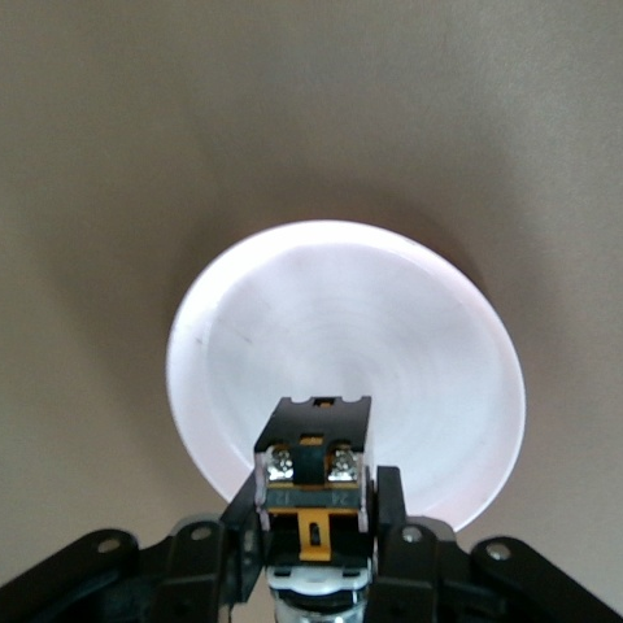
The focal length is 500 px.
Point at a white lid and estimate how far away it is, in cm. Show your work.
Position in the image: (313, 308)
Opposite edges: (168, 345), (524, 391)
Size in the image = √((524 − 168)² + (391 − 345)²) = 359 px
Actual size ≈ 18.2 cm
Depth = focal length × actual size / size in the image = 500 × 18.2 / 359 = 25.3 cm
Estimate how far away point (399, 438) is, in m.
0.269
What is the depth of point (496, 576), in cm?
10.1
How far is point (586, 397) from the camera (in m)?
0.246
